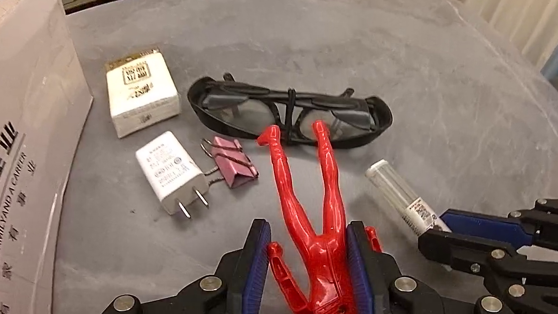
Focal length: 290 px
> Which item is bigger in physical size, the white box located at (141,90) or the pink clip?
white box
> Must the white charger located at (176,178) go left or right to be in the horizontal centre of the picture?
right
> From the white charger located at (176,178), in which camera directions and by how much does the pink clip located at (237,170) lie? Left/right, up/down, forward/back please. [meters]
right 0.032, up 0.004 and forward 0.020
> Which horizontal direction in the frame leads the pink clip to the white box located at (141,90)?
left
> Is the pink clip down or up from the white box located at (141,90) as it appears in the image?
down
